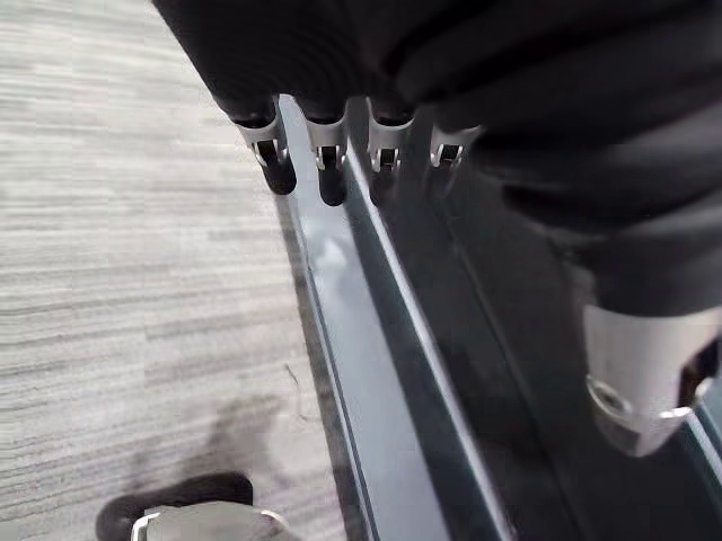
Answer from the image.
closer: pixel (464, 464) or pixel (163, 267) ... pixel (464, 464)
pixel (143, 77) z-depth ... 30 inches
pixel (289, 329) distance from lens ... 24 inches
